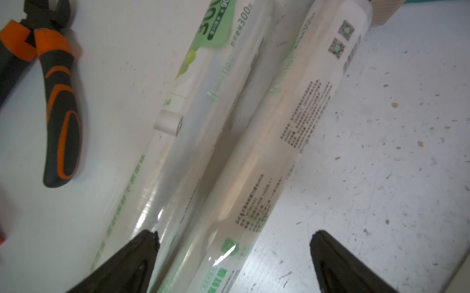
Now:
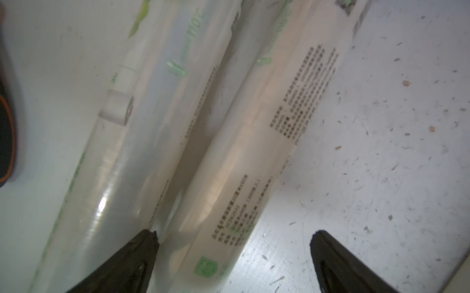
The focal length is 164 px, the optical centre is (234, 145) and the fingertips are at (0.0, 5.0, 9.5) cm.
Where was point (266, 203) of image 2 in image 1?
[277, 198]
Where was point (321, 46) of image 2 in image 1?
[318, 80]
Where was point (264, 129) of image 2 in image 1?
[276, 140]
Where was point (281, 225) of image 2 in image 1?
[289, 224]
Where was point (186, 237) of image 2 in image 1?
[215, 222]
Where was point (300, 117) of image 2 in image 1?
[304, 132]
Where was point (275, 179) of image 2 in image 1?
[284, 179]
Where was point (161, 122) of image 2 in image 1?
[199, 134]
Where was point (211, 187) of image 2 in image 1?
[235, 183]
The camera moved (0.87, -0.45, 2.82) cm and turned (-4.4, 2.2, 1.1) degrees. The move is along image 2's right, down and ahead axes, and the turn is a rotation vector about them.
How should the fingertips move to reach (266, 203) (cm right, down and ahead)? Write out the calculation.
Match in image 1: (277, 198)
Lens distortion: small
Corrected for the turn = (277, 198) rotated by (4.4, -2.2, -1.1) degrees = (270, 183)
Shift in y = 183 − 203 = -20 px
Pixels from centre = 183 − 145 = 38 px
Depth = (focal length × move down − pixels from centre × move ahead) / shift = (164 × (-0.45) − 38 × 2.82) / (-20) = (-73.8 − 107.16) / (-20) = -180.96 / (-20) = 9.0 cm
Right of the camera ≈ 1.8 cm
Down from the camera ≈ 3.0 cm
From the fingertips = (right, down, depth) − fingertips = (1.8, 3.0, 9.0) − (0.0, 5.0, 9.5) = (1.8, -2.0, -0.5) cm
Between the fingers? no
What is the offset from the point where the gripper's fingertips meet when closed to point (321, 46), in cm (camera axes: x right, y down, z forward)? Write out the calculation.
Match in image 1: (318, 80)
Lens distortion: small
Corrected for the turn = (318, 80) rotated by (4.4, -2.2, -1.1) degrees = (312, 65)
Shift in y = 65 − 46 = 19 px
Pixels from centre = 65 − 145 = -80 px
Depth = (focal length × move down − pixels from centre × move ahead) / shift = (164 × (-0.45) − (-80) × 2.82) / 19 = (-73.8 − (-225.6)) / 19 = 151.8 / 19 = 8.0 cm
Right of the camera ≈ 4.3 cm
Down from the camera ≈ -4.6 cm
From the fingertips = (right, down, depth) − fingertips = (4.3, -4.6, 8.0) − (0.0, 5.0, 9.5) = (4.3, -9.6, -1.5) cm
Between the fingers? no
